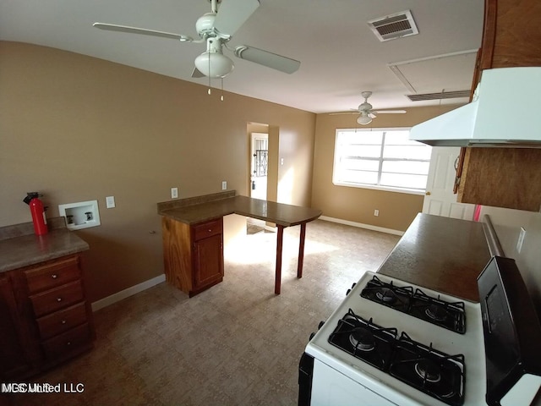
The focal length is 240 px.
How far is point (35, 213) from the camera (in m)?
1.898
